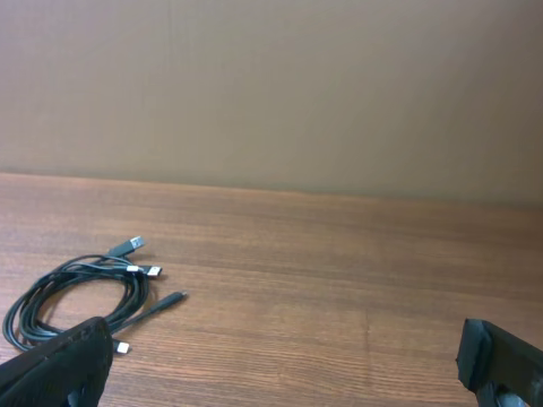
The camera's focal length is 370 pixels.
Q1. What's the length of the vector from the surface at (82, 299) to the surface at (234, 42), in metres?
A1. 0.407 m.

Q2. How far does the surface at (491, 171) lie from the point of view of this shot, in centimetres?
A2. 60.1 cm.

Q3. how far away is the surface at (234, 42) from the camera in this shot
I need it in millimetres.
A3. 557 mm.

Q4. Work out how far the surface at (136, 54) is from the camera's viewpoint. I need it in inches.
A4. 22.8 in.

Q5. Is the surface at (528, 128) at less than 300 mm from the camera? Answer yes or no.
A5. No.

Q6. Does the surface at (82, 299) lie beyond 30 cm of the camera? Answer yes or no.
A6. Yes.

